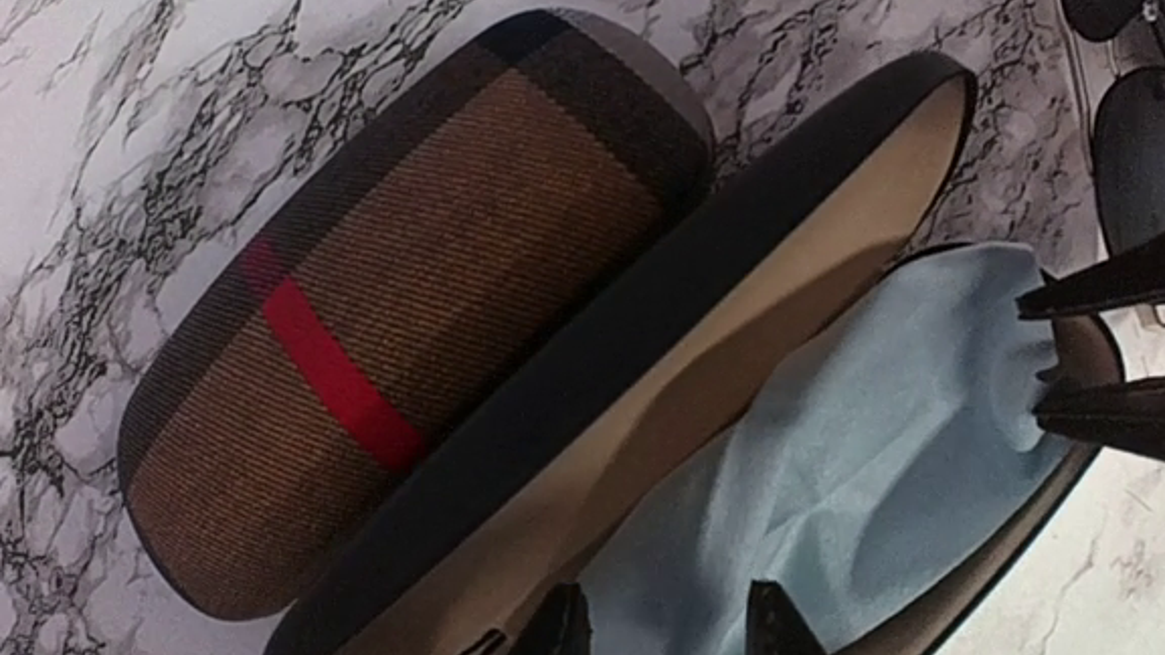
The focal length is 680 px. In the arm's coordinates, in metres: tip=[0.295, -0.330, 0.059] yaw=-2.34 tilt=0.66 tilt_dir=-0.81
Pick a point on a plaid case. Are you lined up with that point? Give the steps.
Plaid case: at (441, 243)
Spot straight below the gripper: (664, 588)
Offset right in the picture ≈ -0.039 m
Offset up in the picture ≈ 0.060 m
Picture right, in the arm's axes = (cos(yaw), sin(yaw)) = (cos(-2.34), sin(-2.34)) = (-0.696, -0.718)
Picture up, in the arm's axes = (-sin(yaw), cos(yaw)) = (0.718, -0.696)
Move = offset right × picture right + offset up × picture up = -0.039 × (-0.696, -0.718) + 0.060 × (0.718, -0.696) = (0.070, -0.014) m
New position = tip + move = (0.295, -0.330) + (0.070, -0.014) = (0.365, -0.344) m
Length of the move = √(0.070² + (-0.014)²) = 0.071 m
Lined up (within 0.02 m)? 0.071 ≥ 0.02, so no
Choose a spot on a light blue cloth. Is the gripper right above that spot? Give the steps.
Light blue cloth: at (886, 449)
Spot straight below the gripper: (664, 588)
Offset right in the picture ≈ 0.043 m
Offset up in the picture ≈ 0.022 m
Picture right, in the arm's axes = (cos(yaw), sin(yaw)) = (cos(-2.34), sin(-2.34)) = (-0.696, -0.718)
Picture up, in the arm's axes = (-sin(yaw), cos(yaw)) = (0.718, -0.696)
Move = offset right × picture right + offset up × picture up = 0.043 × (-0.696, -0.718) + 0.022 × (0.718, -0.696) = (-0.014, -0.046) m
New position = tip + move = (0.295, -0.330) + (-0.014, -0.046) = (0.281, -0.376) m
Length of the move = √((-0.014)² + (-0.046)²) = 0.048 m
Lined up (within 0.02 m)? 0.048 ≥ 0.02, so no
